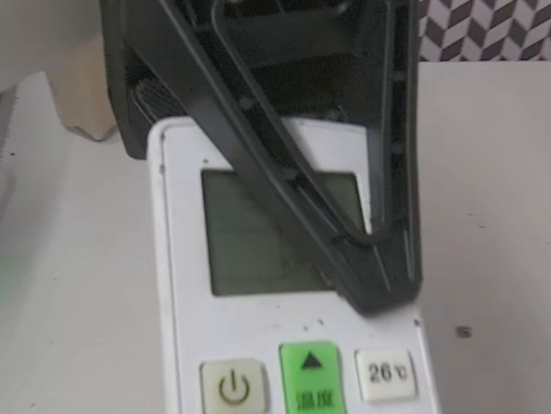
For the surface at (173,197) and the surface at (20,293), whose distance to the camera is larger?
The surface at (20,293).
I'd like to know which is nearer the camera: the surface at (195,221) or the surface at (89,133).
The surface at (195,221).
Please determine how far apart the surface at (173,197) and the surface at (232,351) are.
~3.3 cm.
Compute the depth of the surface at (337,349) in camera coordinates.
~11.3 cm.
